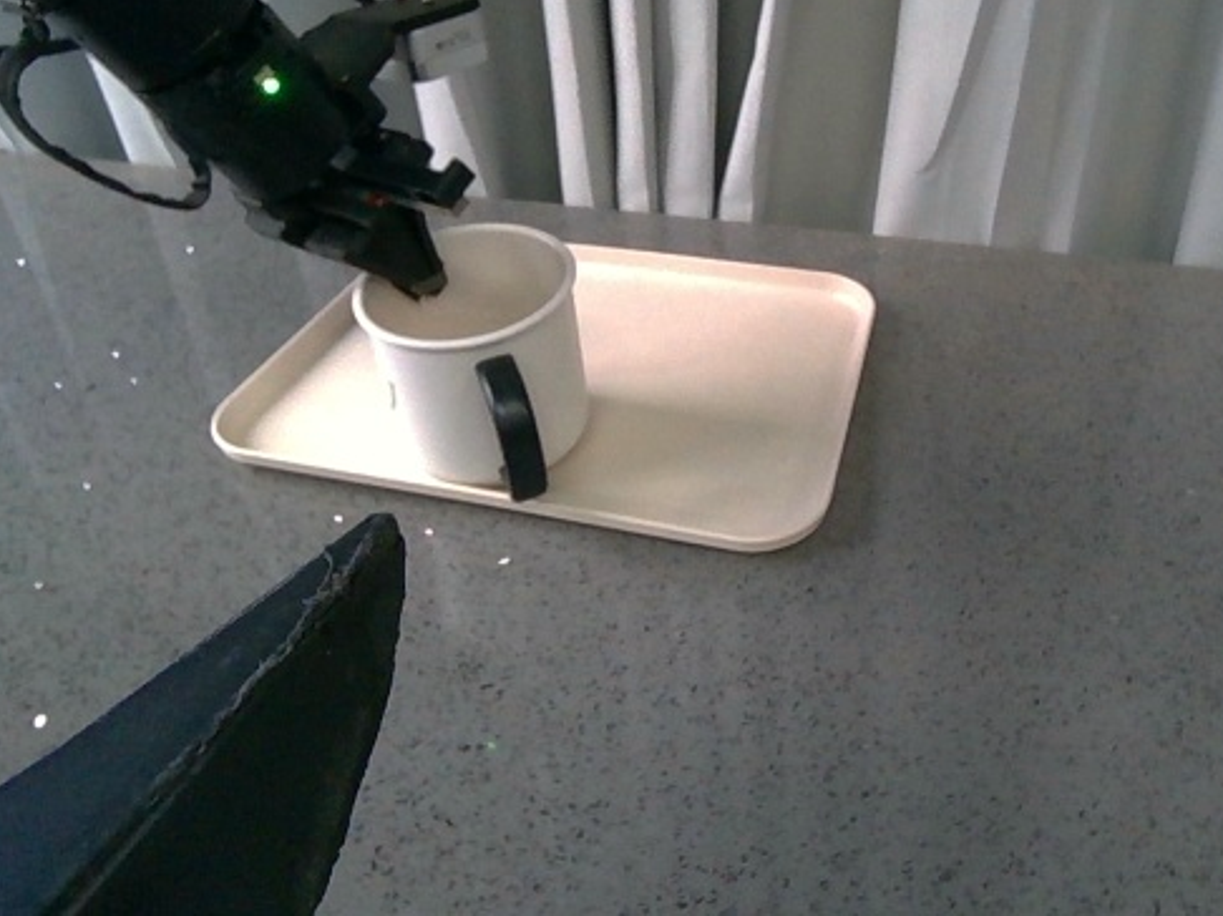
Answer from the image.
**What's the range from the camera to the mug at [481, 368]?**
0.408 meters.

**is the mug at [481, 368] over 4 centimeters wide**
Yes.

